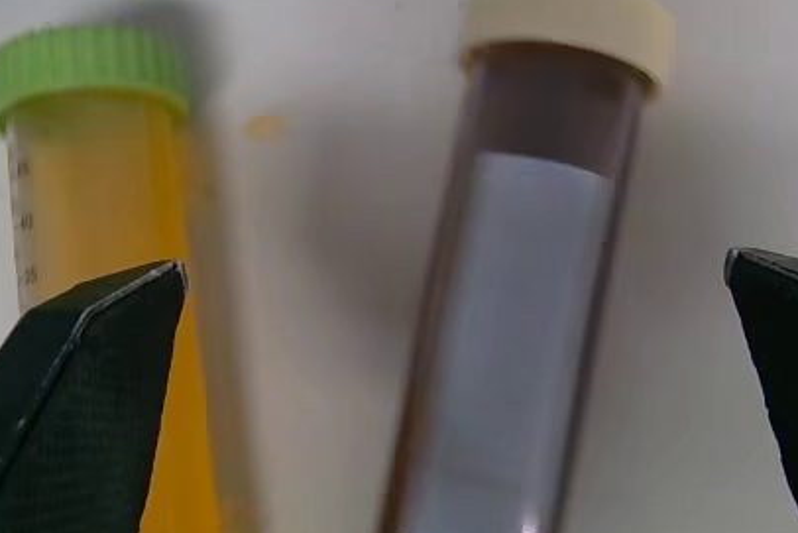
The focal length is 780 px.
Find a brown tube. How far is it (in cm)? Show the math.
Pixel: (519, 268)
Endpoints: (423, 314), (592, 344)
Apparent span = √((592 − 423)² + (344 − 314)²) = 172 px
True span ≈ 2.7 cm
Distance from the camera = focal length × true span ÷ apparent span = 780 × 2.7 ÷ 172 = 12.2 cm
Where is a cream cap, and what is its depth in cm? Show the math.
Pixel: (580, 8)
Endpoints: (469, 8), (675, 41)
Apparent span = √((675 − 469)² + (41 − 8)²) = 209 px
True span ≈ 3.7 cm
Distance from the camera = focal length × true span ÷ apparent span = 780 × 3.7 ÷ 209 = 13.8 cm
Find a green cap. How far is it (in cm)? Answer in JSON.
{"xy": [56, 61], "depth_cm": 13.3}
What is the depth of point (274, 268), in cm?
14.6
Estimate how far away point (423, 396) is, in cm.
12.2
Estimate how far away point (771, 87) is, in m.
0.14
